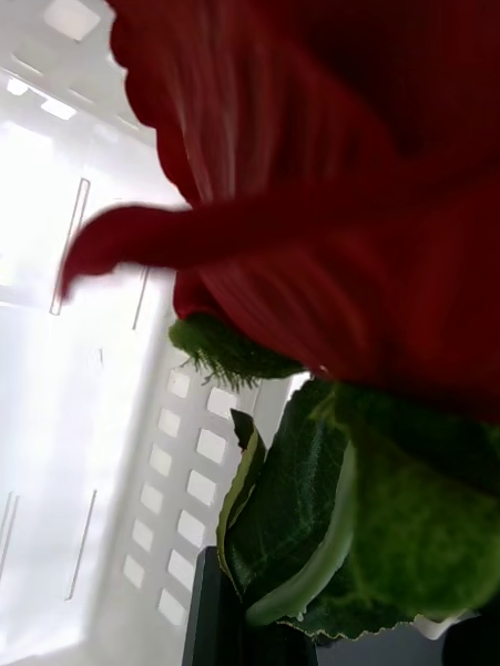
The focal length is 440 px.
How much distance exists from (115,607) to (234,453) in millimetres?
145

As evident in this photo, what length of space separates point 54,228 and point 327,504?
20.4 cm

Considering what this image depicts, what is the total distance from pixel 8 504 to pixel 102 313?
117 mm

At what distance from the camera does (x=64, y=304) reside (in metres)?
0.232

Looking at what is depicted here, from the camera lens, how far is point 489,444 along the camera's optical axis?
0.061m

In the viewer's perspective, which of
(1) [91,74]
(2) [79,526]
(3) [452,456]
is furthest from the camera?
(2) [79,526]

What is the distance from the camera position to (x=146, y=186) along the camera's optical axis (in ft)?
0.835

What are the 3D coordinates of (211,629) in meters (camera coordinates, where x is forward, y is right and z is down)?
(0.078, -0.007, 0.054)

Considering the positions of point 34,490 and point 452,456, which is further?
point 34,490

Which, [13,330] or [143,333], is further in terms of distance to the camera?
[143,333]

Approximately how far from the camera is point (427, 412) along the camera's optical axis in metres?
0.067

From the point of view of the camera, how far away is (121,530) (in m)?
0.278

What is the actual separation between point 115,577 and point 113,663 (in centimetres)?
4.9

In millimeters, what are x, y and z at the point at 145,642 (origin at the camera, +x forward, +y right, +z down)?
(252, -62, 185)

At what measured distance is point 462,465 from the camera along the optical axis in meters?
0.062

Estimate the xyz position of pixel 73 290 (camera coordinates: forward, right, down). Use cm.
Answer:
(23.6, -9.6, -2.3)

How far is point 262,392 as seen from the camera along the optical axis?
224 millimetres

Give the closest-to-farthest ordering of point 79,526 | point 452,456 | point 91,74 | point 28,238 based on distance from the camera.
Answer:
1. point 452,456
2. point 91,74
3. point 28,238
4. point 79,526

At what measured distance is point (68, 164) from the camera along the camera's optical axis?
0.728ft

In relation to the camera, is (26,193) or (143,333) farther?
(143,333)

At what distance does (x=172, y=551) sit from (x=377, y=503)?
0.742 feet

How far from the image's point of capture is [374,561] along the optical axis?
0.061 m

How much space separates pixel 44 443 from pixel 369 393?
0.221m
